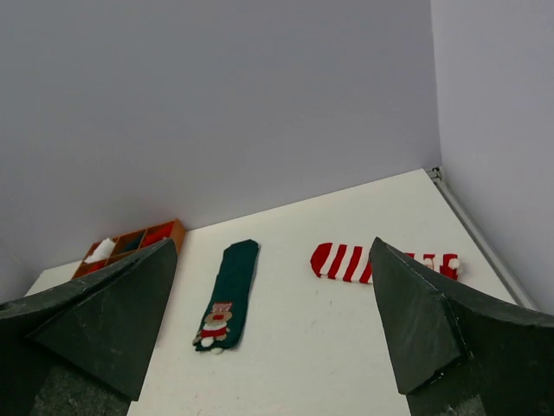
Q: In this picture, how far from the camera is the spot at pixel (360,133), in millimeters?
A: 768 millimeters
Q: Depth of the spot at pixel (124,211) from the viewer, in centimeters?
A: 88.3 centimeters
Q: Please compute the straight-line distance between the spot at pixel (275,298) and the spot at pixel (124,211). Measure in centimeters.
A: 49.6 centimeters
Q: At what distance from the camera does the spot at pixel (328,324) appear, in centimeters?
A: 56.1 centimeters
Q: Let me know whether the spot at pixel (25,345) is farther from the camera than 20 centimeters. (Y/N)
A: N
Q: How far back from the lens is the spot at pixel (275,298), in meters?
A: 0.641 meters
